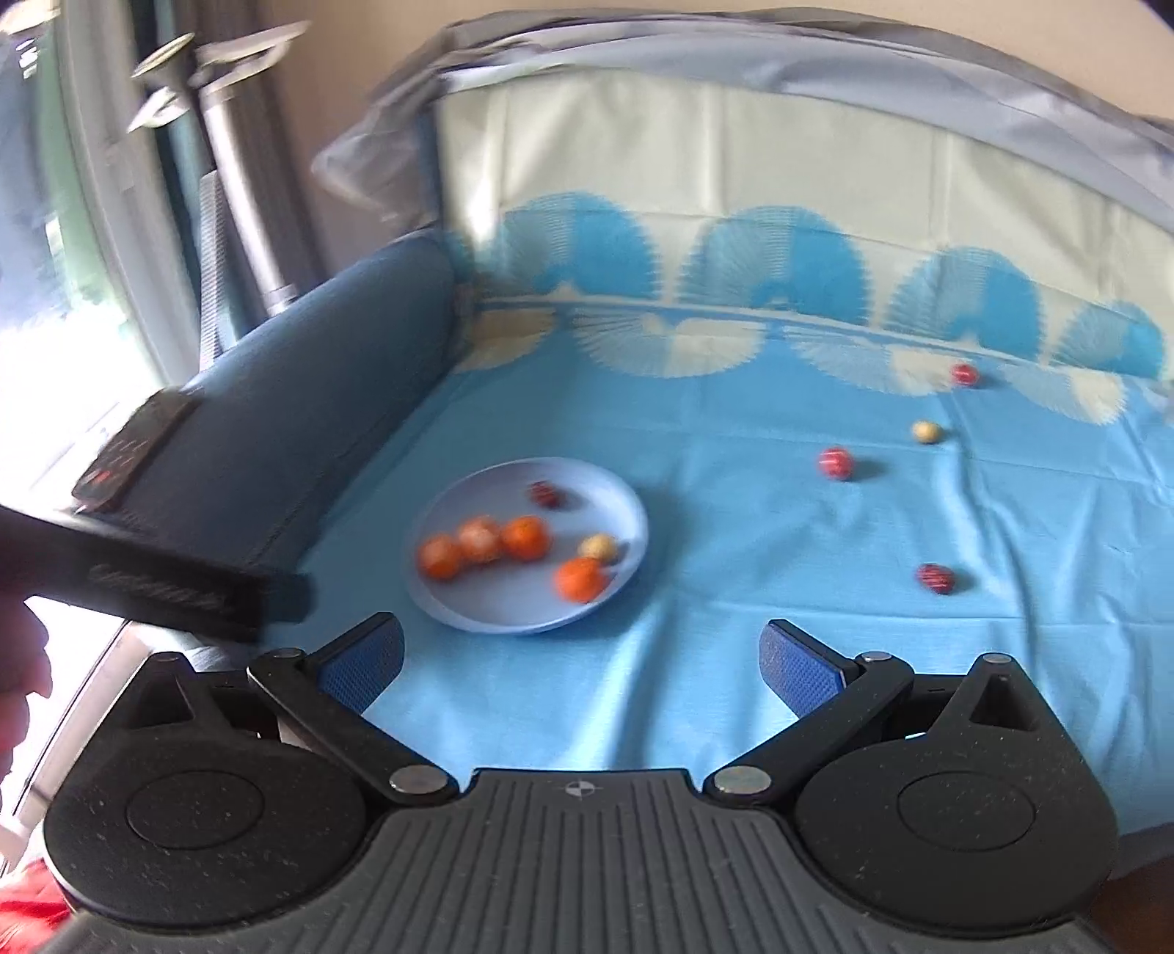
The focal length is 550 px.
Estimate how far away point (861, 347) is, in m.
0.64
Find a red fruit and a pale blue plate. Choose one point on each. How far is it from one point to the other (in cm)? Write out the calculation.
Red fruit: at (833, 461), depth ≈ 47.3 cm
Pale blue plate: at (503, 597), depth ≈ 41.4 cm
Difference across the image ≈ 31.3 cm
Depth difference = 47.3 - 41.4 = 5.9 cm
Straight-line distance = √(difference across the image² + depth difference²) = √(31.3² + 5.9²) = 31.9 cm
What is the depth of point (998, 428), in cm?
49.6
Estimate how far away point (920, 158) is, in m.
0.52
